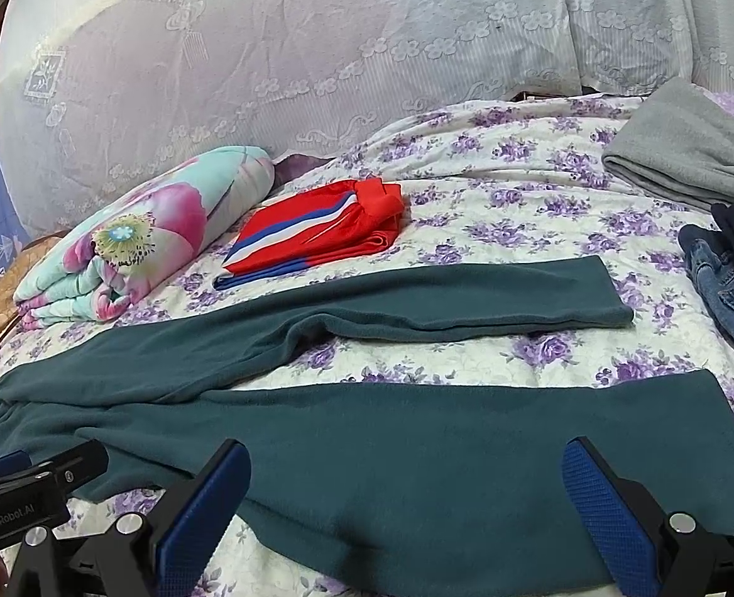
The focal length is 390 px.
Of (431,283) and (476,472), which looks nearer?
(476,472)

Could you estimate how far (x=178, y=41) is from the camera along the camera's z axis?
605 millimetres

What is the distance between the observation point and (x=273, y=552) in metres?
0.146

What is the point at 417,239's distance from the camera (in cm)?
42.2

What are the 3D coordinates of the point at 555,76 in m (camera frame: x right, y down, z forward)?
(0.295, -0.376, 0.508)

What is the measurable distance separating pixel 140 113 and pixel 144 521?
0.918 metres

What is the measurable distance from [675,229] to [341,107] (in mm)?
581

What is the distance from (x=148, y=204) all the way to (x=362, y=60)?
16.83 inches

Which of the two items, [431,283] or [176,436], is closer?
[176,436]

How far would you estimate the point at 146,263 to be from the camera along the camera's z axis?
42.8 cm

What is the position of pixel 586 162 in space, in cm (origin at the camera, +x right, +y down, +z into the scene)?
(31.0, -20.5, 47.1)

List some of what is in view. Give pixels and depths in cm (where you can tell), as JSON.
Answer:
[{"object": "folded grey garment", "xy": [682, 150], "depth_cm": 36.3}, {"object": "lace-covered headboard", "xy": [343, 31]}]

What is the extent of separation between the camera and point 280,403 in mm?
234

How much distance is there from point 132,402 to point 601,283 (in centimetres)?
38.6

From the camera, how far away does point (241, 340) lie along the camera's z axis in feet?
1.052

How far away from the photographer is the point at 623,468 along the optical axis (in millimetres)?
133

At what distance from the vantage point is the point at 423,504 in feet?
0.487
